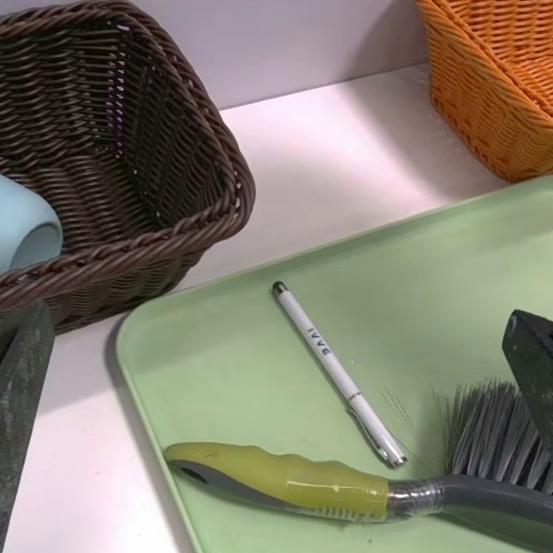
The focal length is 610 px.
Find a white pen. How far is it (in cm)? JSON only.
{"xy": [384, 442], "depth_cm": 34.3}
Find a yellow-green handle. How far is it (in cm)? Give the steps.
Pixel: (291, 483)
Opposite edges: (166, 458), (387, 499)
Size in the image = √((387 - 166)² + (499 - 458)²) = 225 px
True size ≈ 11.4 cm
Distance from the camera = focal length · true size / size in the image = 610 · 11.4 / 225 = 30.9 cm
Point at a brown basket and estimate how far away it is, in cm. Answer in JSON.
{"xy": [514, 86], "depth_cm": 40.0}
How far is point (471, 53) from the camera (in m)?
0.42
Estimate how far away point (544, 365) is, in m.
0.11
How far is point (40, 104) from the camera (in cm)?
40.4
